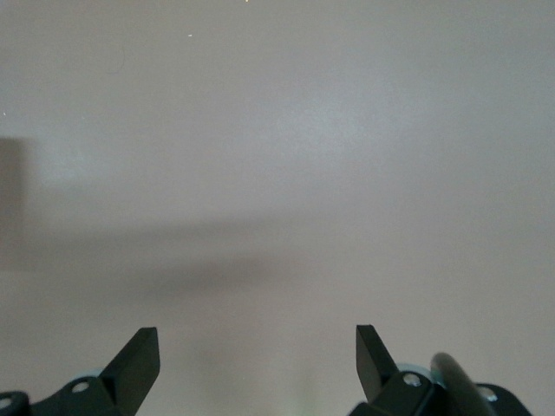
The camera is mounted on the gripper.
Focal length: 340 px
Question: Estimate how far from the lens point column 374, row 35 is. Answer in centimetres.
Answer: 58.1 cm

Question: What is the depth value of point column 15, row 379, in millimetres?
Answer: 663 mm

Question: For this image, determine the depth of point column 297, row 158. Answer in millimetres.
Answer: 608 mm

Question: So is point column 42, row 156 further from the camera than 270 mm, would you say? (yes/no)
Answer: Yes

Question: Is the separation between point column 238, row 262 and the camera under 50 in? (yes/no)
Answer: Yes

